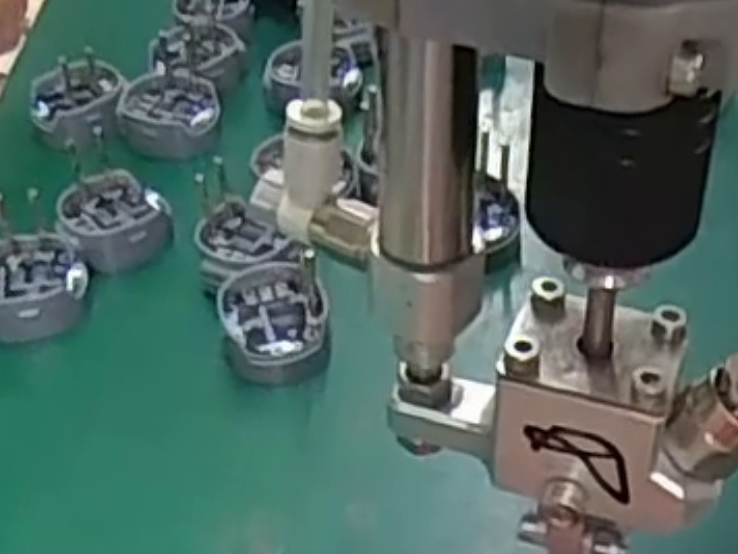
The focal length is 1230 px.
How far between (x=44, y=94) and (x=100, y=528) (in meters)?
0.160

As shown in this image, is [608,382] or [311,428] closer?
[608,382]

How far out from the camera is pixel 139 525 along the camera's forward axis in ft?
0.841

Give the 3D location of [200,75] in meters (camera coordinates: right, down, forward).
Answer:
(-0.051, -0.060, 0.370)

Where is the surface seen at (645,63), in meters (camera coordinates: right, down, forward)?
(0.028, -0.022, 0.123)

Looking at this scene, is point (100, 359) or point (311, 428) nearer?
point (311, 428)

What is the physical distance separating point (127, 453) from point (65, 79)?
0.141 metres

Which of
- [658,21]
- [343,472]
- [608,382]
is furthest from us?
[343,472]

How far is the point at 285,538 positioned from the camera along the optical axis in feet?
0.825

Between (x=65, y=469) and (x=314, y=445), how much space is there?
2.12 inches

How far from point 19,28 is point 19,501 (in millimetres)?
208

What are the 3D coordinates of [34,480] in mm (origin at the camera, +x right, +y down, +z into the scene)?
(-71, 43, 268)

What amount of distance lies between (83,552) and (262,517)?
0.117 ft

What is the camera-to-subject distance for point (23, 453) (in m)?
0.274

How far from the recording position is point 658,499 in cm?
17.0

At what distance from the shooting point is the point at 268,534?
25.2 cm

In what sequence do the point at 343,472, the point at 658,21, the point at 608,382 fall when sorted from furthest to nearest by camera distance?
the point at 343,472, the point at 608,382, the point at 658,21

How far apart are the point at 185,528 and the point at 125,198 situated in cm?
10.6

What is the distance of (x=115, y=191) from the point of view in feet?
1.080

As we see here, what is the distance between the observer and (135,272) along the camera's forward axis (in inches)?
12.69

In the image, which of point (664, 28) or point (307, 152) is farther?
point (307, 152)

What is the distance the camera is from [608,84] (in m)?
0.124

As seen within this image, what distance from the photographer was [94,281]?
320 mm
